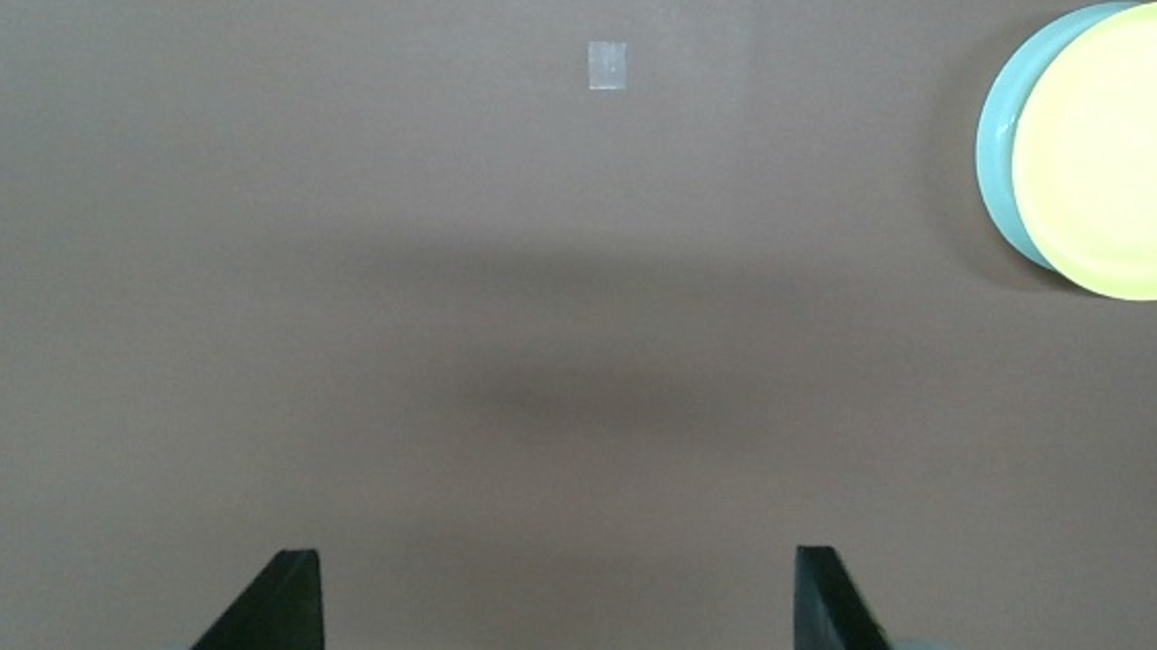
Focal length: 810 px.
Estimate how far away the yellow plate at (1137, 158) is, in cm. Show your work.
Real size ~ 18.3 cm
Edges: (1138, 7), (1138, 299)
Size in pixels = 299 - 7 = 292 px
Distance from the camera = focal length * real size / size in pixels = 810 * 18.3 / 292 = 50.8 cm
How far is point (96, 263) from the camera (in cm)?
54.3
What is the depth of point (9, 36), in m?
0.52
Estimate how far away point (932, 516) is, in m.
0.57
